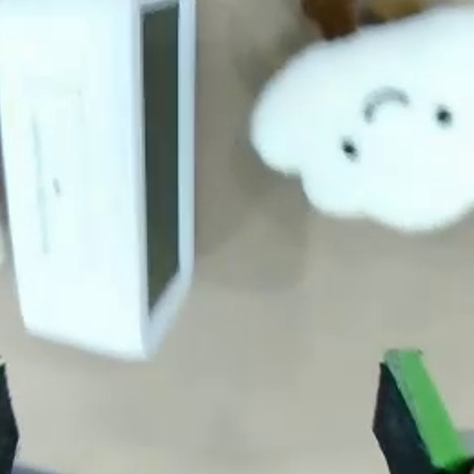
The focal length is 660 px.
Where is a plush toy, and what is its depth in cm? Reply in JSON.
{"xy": [405, 120], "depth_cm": 19.8}
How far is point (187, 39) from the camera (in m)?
0.24
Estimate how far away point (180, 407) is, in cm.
32.1
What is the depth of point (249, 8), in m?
0.24
